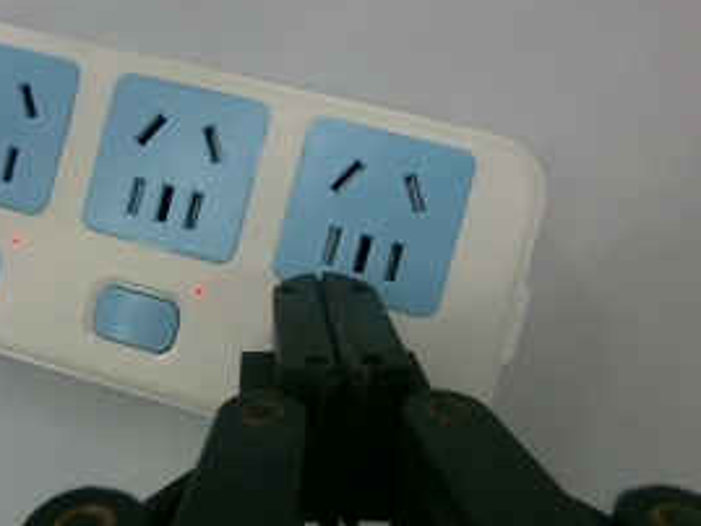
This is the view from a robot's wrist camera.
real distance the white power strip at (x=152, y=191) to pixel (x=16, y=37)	2 in
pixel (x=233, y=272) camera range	5 in
